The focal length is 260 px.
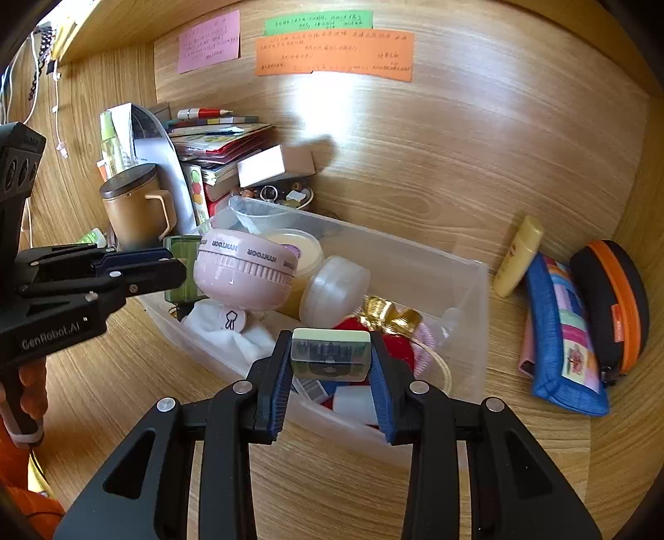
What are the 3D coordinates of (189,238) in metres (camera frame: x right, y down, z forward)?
(-0.108, -0.029, 0.176)

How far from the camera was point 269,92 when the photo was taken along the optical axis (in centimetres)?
27.8

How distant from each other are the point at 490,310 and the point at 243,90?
0.441 m

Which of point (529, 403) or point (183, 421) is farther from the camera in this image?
point (529, 403)

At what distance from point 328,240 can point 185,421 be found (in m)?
0.207

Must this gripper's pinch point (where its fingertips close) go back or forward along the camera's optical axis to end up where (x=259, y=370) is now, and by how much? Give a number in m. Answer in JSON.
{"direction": "back", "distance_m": 0.041}

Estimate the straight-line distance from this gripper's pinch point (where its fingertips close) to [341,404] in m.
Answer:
0.042

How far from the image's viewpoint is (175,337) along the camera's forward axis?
18.2 centimetres

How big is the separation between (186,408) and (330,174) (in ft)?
1.044

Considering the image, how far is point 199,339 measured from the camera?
0.132 meters

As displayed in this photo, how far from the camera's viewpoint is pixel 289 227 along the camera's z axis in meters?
0.261

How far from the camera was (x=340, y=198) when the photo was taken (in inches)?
13.38

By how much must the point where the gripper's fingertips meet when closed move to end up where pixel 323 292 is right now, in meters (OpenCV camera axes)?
(-0.004, -0.025, 0.057)

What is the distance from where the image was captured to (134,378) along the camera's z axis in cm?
17.4

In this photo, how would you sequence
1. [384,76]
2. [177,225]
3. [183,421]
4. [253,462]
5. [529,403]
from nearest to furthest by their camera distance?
[183,421]
[253,462]
[529,403]
[384,76]
[177,225]

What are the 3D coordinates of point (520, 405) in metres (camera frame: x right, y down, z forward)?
(0.179, 0.120, 0.165)

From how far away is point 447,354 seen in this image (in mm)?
198

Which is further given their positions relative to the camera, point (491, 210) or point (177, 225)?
point (177, 225)

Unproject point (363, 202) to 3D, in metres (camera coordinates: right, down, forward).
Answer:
(0.048, -0.098, 0.331)

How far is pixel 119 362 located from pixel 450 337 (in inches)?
12.65

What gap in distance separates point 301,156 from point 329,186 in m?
0.061

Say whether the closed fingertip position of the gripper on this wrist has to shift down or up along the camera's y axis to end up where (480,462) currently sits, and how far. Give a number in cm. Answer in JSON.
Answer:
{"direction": "down", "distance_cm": 1.8}

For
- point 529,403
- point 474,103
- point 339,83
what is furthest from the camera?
point 339,83

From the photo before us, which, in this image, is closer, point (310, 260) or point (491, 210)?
point (310, 260)

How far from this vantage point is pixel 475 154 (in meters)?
0.231

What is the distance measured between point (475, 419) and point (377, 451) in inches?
3.72

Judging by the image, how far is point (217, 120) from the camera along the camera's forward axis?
27.9 centimetres
